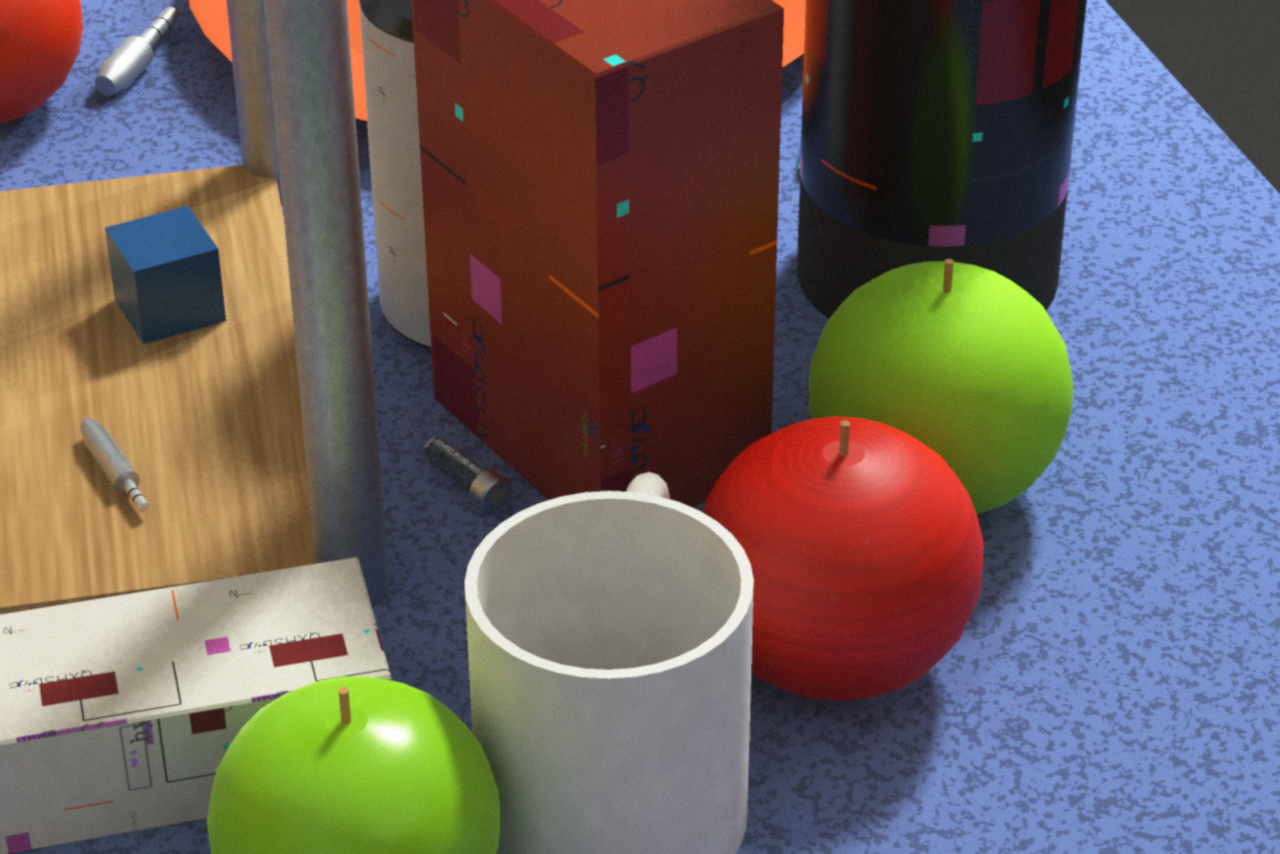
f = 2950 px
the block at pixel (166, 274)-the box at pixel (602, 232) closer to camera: the box
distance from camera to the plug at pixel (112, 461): 88.5 cm
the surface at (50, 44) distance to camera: 104.3 cm
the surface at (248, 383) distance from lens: 92.9 cm
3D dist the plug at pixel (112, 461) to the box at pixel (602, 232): 17.6 cm
